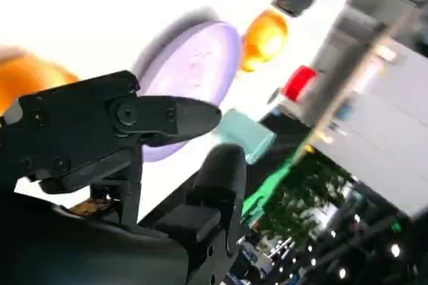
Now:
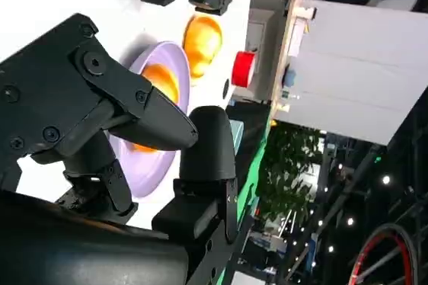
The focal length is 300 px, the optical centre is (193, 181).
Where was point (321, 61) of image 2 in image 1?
[383, 109]
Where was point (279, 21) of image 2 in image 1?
[356, 52]
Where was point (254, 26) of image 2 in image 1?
[331, 48]
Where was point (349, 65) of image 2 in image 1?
[408, 123]
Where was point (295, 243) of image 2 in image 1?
[281, 269]
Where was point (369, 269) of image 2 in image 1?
out of view
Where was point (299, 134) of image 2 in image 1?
[330, 170]
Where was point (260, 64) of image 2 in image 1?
[322, 87]
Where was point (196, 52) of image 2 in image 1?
[254, 46]
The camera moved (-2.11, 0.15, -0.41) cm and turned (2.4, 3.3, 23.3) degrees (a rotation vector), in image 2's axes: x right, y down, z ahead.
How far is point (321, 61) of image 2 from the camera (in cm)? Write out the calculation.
Same point in image 1: (383, 109)
Lens distortion: small
With the camera's turn undone = (383, 109) rotated by (-2.4, -3.3, -23.3) degrees = (319, 61)
Shift in x = 319 - 321 = -2 px, too small to triangulate
Depth by eye ≈ 217.4 cm
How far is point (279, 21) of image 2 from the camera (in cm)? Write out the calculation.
Same point in image 1: (356, 52)
Lens distortion: small
With the camera's turn undone = (356, 52) rotated by (-2.4, -3.3, -23.3) degrees = (273, 21)
Shift in x = 273 - 279 = -6 px, too small to triangulate
Depth by eye ≈ 204.8 cm
